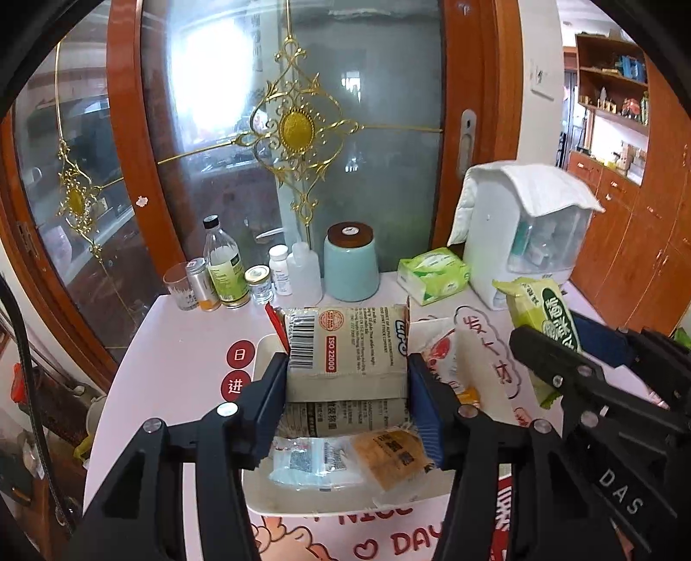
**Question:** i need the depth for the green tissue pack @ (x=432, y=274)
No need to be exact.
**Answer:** Approx. 505 mm

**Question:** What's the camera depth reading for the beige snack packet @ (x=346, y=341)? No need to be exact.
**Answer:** Approx. 115 mm

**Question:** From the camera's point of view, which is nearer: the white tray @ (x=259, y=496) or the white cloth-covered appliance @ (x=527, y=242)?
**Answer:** The white tray

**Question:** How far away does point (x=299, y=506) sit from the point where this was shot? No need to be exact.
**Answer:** Approx. 240 mm

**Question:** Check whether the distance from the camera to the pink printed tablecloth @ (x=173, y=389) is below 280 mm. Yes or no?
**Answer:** No

